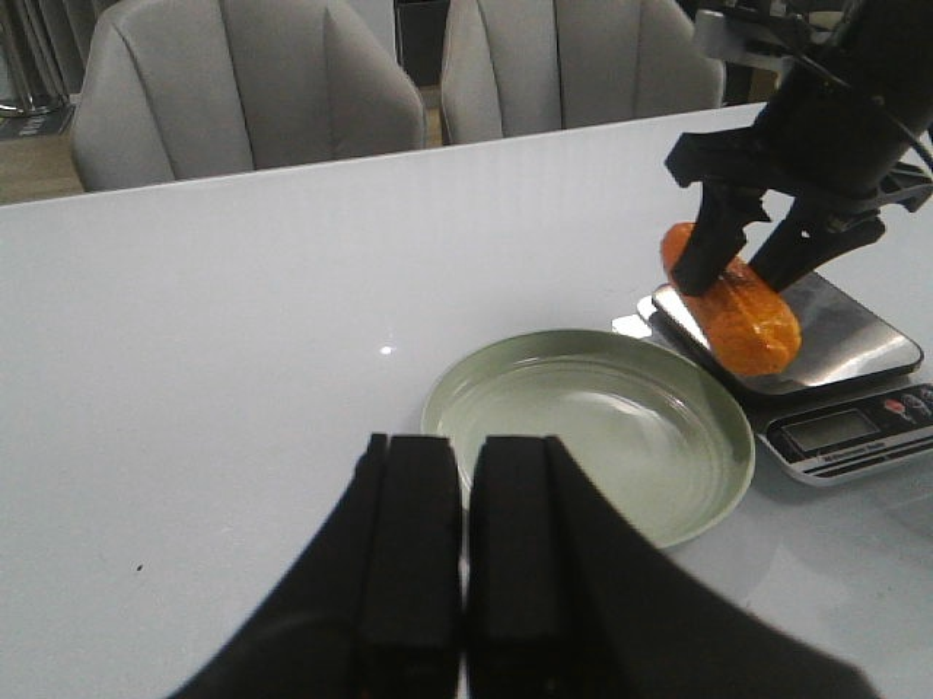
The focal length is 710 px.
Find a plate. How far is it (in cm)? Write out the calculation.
Pixel: (656, 433)
Endpoints: (437, 383), (751, 471)
Size in the image = √((751 - 437)² + (471 - 383)²) = 326 px
Real size ≈ 19.7 cm
Depth = focal length · real size / size in the image = 710 · 19.7 / 326 = 42.9 cm
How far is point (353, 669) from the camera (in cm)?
6.8
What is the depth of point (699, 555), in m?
0.386
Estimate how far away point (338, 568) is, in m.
0.079
